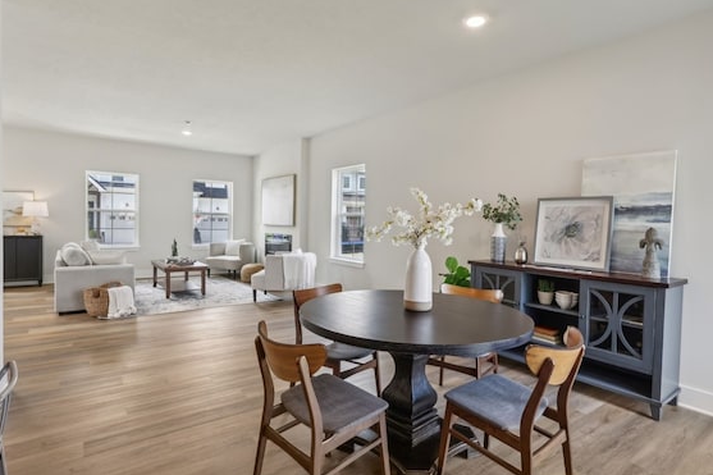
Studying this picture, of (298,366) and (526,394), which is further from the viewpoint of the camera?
(526,394)

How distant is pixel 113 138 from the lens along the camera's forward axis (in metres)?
7.36

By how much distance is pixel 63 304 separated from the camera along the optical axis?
15.8 feet

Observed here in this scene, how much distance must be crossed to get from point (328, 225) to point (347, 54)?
3.42 meters

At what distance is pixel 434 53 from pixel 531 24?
2.59ft

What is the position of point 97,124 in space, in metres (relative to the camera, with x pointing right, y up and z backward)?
(-4.12, 1.80, -6.21)

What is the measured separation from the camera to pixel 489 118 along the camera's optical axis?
3.92 meters

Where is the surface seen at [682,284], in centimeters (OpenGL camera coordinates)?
(217, -31, -262)

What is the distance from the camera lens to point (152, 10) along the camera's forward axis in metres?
2.74

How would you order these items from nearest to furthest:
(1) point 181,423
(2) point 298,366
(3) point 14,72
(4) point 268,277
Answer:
1. (2) point 298,366
2. (1) point 181,423
3. (3) point 14,72
4. (4) point 268,277

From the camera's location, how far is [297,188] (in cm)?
699

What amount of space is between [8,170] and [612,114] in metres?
8.69

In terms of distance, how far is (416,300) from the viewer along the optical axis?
213 centimetres

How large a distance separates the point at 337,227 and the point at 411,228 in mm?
4353

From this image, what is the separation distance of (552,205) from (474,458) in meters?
2.14

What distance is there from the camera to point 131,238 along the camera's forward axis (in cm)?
784

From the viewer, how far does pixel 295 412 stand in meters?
1.67

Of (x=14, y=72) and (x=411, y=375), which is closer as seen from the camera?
(x=411, y=375)

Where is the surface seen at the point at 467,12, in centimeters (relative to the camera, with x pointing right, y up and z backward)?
(76, 155, -265)

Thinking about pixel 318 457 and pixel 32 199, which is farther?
pixel 32 199

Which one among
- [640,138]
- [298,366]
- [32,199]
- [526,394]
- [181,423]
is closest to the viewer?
[298,366]

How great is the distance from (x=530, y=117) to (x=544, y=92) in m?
0.23

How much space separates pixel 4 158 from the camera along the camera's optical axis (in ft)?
21.8
